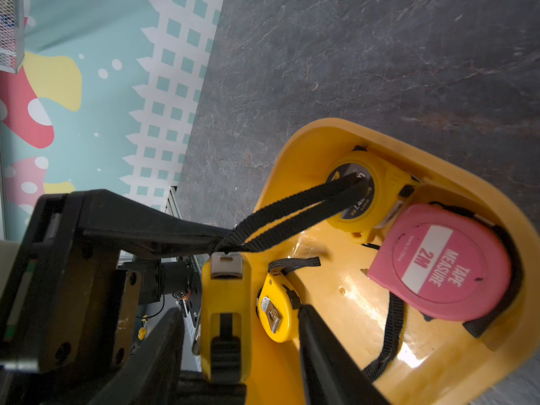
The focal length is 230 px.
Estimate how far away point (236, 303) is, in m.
0.09
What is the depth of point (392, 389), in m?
0.16
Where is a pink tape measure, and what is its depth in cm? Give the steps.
Position in the image: (442, 263)
Endpoints: (419, 310), (471, 219)
Span in the image = √((471 - 419)² + (310 - 219)²) = 105 px
Real span ≈ 5.7 cm
Distance from the camera = focal length × real span / span in the image = 230 × 5.7 / 105 = 12.5 cm
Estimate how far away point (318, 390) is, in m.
0.07
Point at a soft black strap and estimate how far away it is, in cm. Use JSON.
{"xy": [289, 265], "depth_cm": 23.7}
